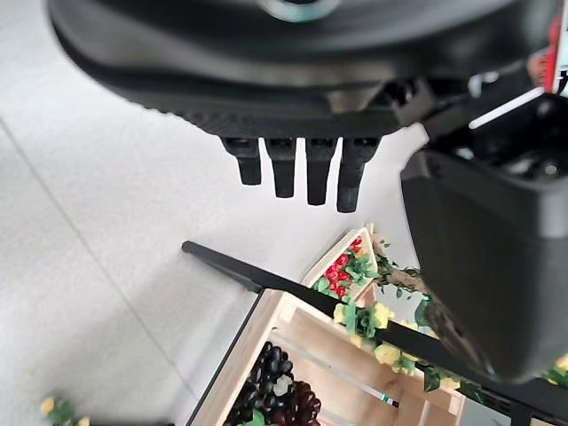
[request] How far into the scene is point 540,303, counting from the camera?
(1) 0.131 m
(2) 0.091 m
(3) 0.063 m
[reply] (3)
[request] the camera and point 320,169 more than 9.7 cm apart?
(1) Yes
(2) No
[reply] (1)
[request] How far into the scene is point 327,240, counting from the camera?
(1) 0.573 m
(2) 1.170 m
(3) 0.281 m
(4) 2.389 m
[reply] (2)
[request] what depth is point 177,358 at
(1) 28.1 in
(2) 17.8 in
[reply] (1)
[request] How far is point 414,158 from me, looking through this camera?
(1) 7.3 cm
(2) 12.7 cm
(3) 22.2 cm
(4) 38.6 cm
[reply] (1)
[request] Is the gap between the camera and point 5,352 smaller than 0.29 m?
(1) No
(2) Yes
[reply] (1)
